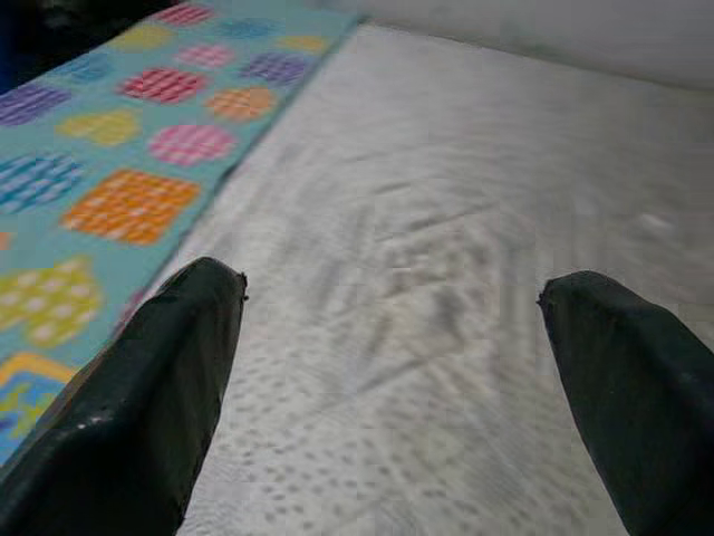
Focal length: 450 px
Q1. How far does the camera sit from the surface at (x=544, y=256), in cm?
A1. The surface at (x=544, y=256) sits about 62.9 cm away.

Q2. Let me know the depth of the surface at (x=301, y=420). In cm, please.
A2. 42.7 cm from the camera.

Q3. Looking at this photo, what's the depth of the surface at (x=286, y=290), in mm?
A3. I'd estimate 537 mm.

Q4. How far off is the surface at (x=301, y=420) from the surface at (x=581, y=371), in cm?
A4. Around 37.2 cm, point to point.

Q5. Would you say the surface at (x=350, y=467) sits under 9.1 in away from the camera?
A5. no

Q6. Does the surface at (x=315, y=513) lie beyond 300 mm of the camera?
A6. yes

